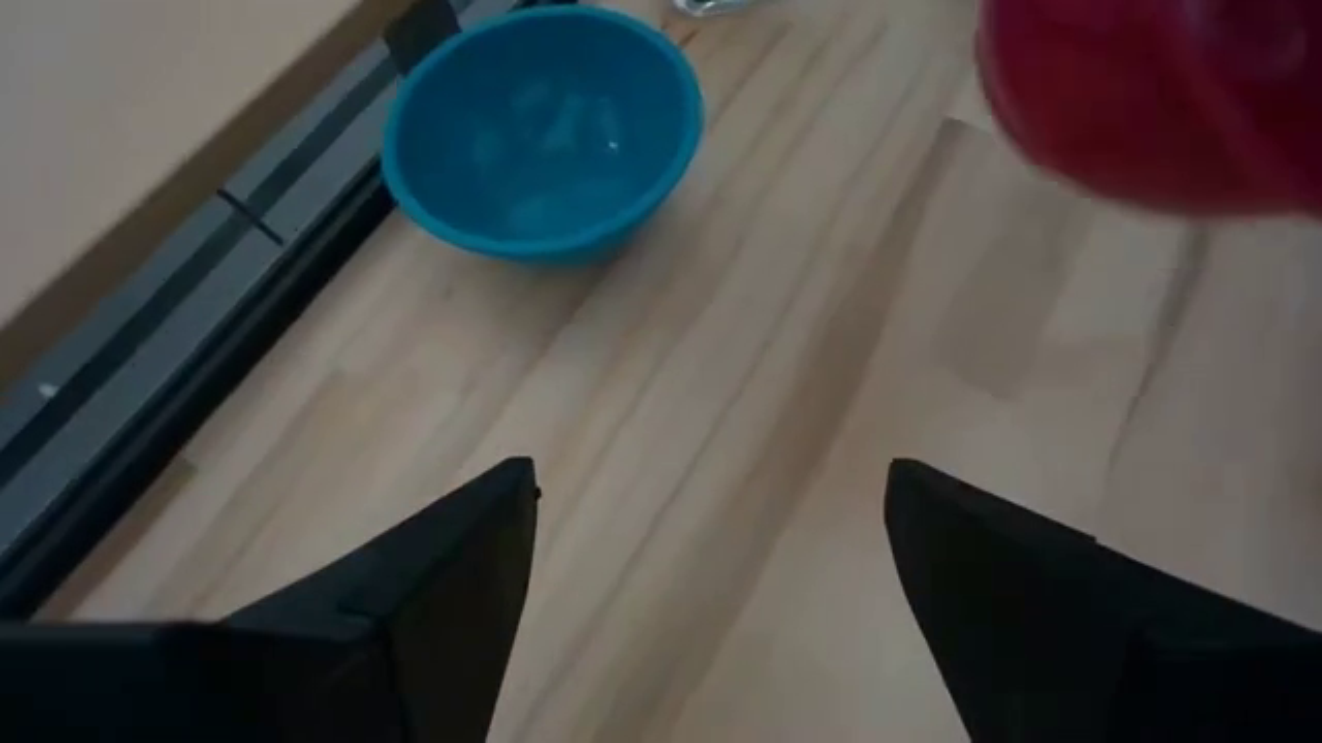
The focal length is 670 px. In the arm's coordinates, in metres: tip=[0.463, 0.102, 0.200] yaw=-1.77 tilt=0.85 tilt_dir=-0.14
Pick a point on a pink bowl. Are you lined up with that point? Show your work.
Pink bowl: pixel (1157, 93)
Spot straight below the gripper: (723, 643)
Error right in the picture ~ 0.077 m
Error up in the picture ~ 0.063 m
Picture right, in the arm's axes = (cos(yaw), sin(yaw)) = (cos(-1.77), sin(-1.77)) = (-0.198, -0.980)
Picture up, in the arm's axes = (-sin(yaw), cos(yaw)) = (0.980, -0.198)
Move = error right * picture right + error up * picture up = 0.077 * (-0.198, -0.980) + 0.063 * (0.980, -0.198) = (0.046, -0.088) m
New position = tip + move = (0.463, 0.102) + (0.046, -0.088) = (0.509, 0.014) m
Distance to move = sqrt(0.046**2 + (-0.088)**2) = 0.099 m
Lined up (within 0.02 m)? 0.099 >= 0.02, so no
